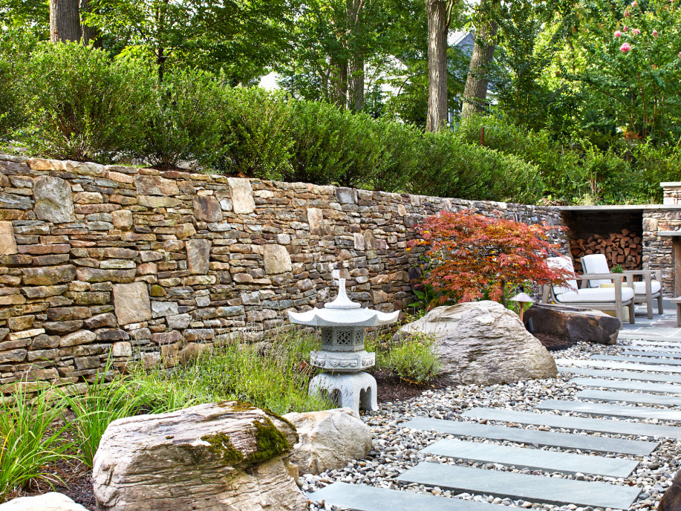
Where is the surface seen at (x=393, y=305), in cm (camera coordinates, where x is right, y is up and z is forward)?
(68, -64, 773)

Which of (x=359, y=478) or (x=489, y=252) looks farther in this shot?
(x=489, y=252)

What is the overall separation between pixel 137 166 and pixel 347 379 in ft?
8.50

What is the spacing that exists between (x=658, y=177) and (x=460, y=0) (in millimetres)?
6392

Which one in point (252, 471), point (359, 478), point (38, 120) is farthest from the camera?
point (38, 120)

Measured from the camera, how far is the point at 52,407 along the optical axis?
3909 millimetres

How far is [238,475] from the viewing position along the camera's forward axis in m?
2.74

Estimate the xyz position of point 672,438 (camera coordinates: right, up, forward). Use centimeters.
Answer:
(222, -122, 405)

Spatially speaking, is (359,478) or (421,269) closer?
(359,478)

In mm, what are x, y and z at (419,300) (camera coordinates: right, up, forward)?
(1045, -596, 8058)

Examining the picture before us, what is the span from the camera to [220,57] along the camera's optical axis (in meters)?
11.5

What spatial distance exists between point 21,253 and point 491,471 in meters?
3.27

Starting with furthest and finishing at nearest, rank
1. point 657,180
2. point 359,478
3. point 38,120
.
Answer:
point 657,180, point 38,120, point 359,478

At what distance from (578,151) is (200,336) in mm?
14145

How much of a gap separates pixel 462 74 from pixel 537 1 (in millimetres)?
3501

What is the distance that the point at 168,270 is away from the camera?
4.94m

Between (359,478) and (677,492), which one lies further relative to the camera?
(359,478)

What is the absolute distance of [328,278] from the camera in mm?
6673

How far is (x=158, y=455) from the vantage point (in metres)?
2.60

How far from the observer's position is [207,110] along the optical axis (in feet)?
19.1

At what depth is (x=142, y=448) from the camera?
2596mm

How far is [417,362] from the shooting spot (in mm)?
5665

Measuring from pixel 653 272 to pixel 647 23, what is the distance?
854 centimetres
